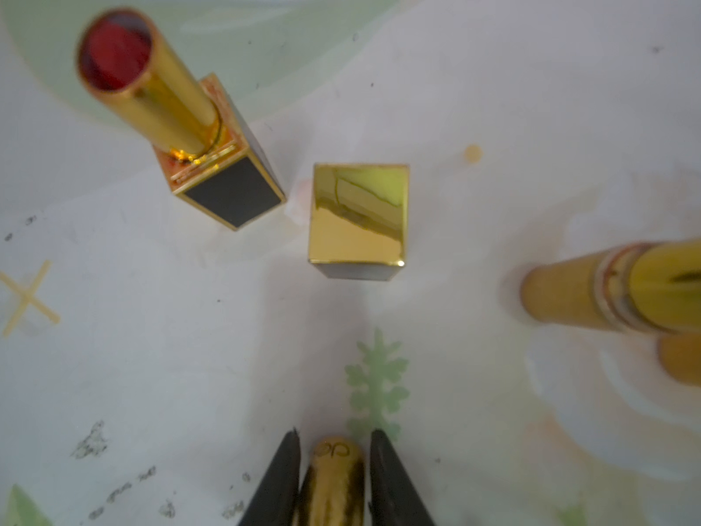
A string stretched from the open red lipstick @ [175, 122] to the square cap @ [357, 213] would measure 4.2 cm.
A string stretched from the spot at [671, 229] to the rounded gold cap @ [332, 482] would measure 13.0 cm.
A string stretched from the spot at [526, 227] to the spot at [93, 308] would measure 16.3 cm.
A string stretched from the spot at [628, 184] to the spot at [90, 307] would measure 19.8 cm.
